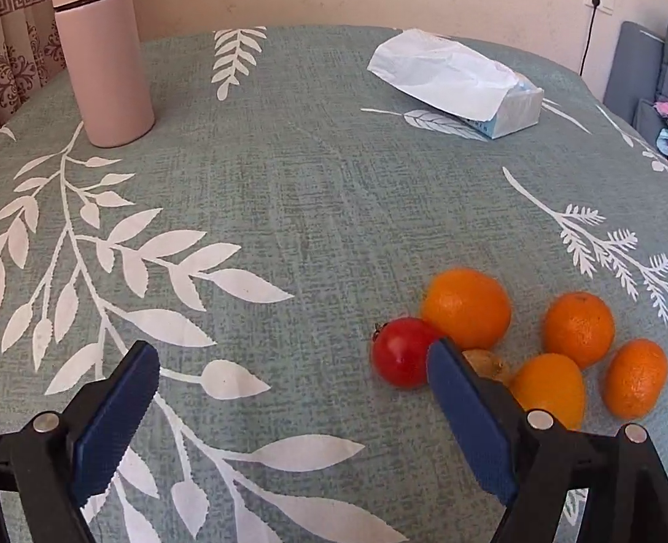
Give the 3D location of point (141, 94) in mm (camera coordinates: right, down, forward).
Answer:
(-157, -146, 259)

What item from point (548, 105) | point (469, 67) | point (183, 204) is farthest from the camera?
point (548, 105)

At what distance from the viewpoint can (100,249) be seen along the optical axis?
0.611 ft

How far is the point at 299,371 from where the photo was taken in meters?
0.16

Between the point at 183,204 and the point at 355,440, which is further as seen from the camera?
the point at 183,204

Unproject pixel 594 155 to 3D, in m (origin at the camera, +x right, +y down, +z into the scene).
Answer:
(0.269, -0.109, 0.305)

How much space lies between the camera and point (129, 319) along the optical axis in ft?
0.53

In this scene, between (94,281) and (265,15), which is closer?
(94,281)

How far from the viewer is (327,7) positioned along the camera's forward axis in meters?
0.83

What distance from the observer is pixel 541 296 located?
0.19 metres

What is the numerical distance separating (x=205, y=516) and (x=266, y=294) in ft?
0.35

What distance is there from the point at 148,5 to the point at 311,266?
0.98m

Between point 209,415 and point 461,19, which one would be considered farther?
point 461,19

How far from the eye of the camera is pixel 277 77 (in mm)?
338

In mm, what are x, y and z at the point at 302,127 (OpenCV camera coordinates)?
(-23, -113, 281)

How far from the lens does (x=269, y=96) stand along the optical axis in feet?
1.03

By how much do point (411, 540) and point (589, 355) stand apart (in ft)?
0.36

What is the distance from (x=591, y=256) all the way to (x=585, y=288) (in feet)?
0.11

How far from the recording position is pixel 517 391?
5.15 inches

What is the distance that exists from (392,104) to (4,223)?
0.33m

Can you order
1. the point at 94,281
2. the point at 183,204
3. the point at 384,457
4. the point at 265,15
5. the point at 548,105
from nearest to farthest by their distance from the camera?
1. the point at 384,457
2. the point at 94,281
3. the point at 183,204
4. the point at 548,105
5. the point at 265,15

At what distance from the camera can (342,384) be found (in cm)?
15.5

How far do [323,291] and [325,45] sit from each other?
331 millimetres
